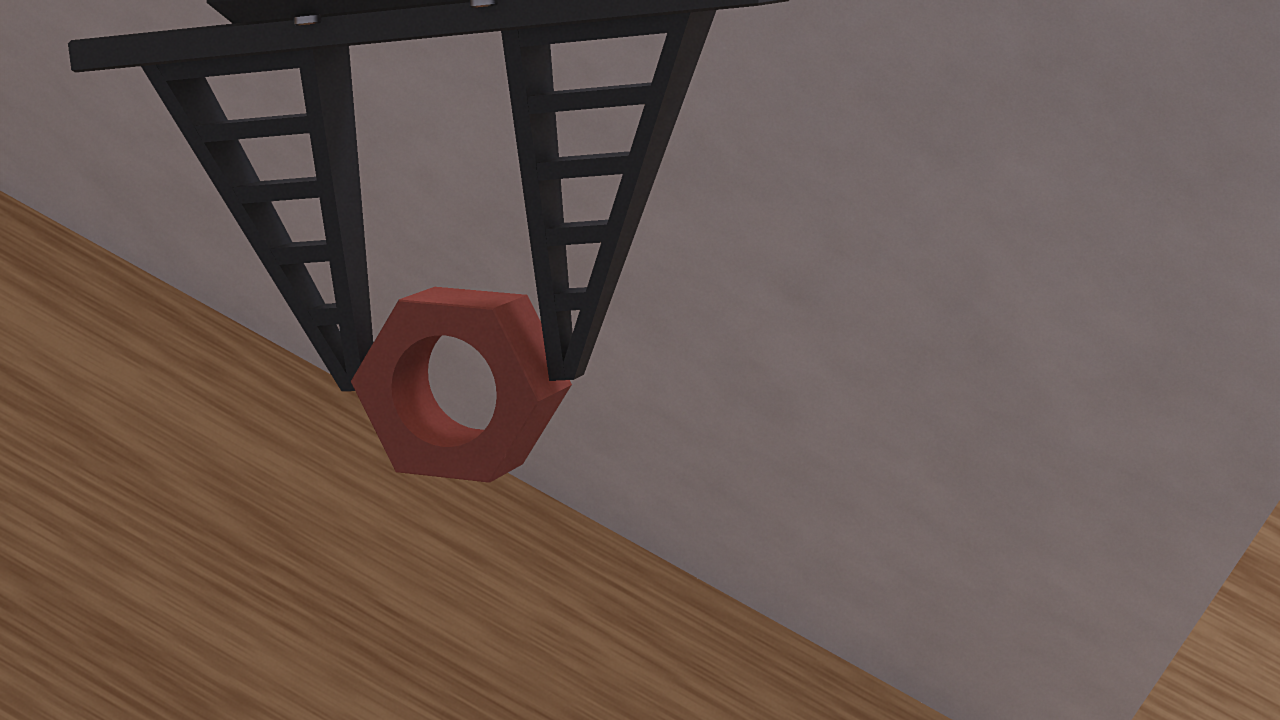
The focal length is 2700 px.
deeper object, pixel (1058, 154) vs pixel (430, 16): pixel (1058, 154)
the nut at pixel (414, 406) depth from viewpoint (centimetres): 49.9
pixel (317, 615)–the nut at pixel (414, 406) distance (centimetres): 115.7
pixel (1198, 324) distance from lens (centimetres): 108.2
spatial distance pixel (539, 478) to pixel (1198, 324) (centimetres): 64.7
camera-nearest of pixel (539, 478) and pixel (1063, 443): pixel (1063, 443)
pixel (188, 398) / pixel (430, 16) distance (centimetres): 124.4
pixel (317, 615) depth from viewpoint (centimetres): 163.6
